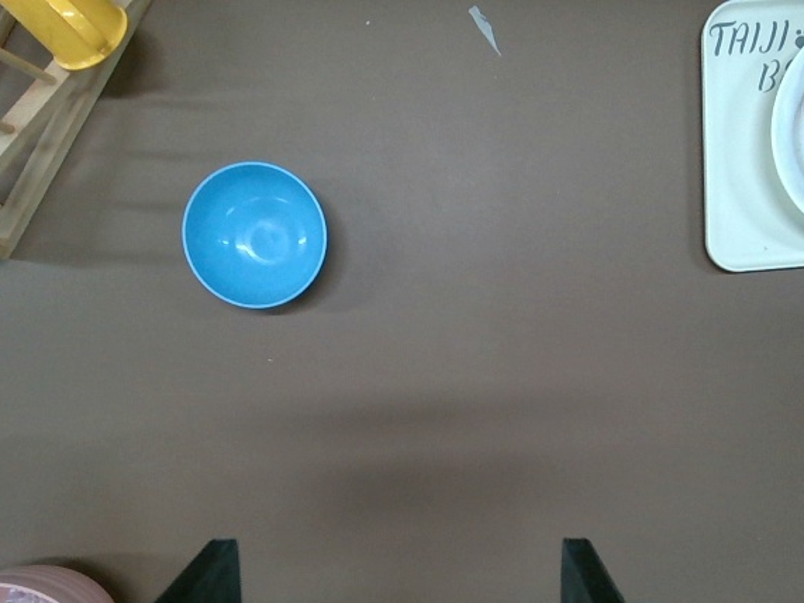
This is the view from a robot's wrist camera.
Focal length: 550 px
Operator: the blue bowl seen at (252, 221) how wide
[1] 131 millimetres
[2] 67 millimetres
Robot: 1
